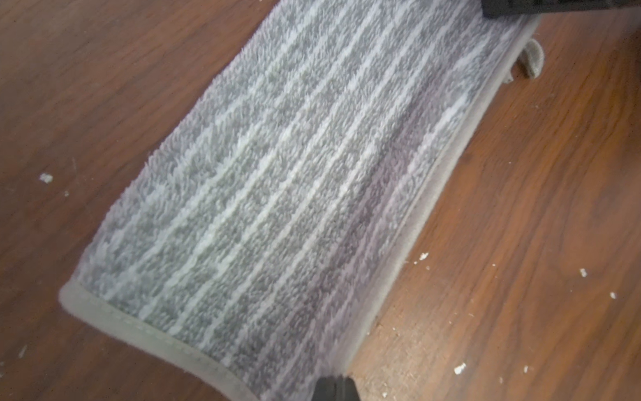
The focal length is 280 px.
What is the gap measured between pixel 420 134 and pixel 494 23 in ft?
0.283

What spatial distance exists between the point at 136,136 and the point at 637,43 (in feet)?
1.224

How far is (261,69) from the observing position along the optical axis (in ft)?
0.513

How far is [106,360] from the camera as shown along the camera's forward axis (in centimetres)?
12.4

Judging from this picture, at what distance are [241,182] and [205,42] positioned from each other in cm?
8.5

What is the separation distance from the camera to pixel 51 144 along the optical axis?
0.143 metres

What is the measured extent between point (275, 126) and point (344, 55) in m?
0.058

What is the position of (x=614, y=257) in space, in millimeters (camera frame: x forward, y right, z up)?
(174, 196, -35)

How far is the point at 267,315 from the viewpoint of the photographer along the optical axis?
5.23 inches

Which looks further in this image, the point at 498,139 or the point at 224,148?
the point at 498,139

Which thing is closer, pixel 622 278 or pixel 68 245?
pixel 68 245

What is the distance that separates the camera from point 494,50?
0.548 feet

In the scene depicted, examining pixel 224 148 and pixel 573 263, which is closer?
pixel 224 148

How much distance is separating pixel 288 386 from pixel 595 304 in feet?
0.633

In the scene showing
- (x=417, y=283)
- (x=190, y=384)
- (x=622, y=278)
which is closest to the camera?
(x=190, y=384)

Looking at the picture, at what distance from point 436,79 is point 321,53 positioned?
0.070 metres

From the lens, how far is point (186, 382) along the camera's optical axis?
12.7 centimetres

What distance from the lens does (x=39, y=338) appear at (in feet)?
0.402

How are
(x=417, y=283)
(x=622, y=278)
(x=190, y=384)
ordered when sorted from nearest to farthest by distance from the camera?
(x=190, y=384) < (x=417, y=283) < (x=622, y=278)

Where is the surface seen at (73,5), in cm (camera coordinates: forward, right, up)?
(16.1, -13.4, 9.9)

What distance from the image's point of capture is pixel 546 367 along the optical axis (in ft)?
0.493

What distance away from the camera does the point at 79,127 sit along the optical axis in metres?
0.146

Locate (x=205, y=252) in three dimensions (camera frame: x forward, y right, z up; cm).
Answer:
(13.5, -5.5, -2.4)
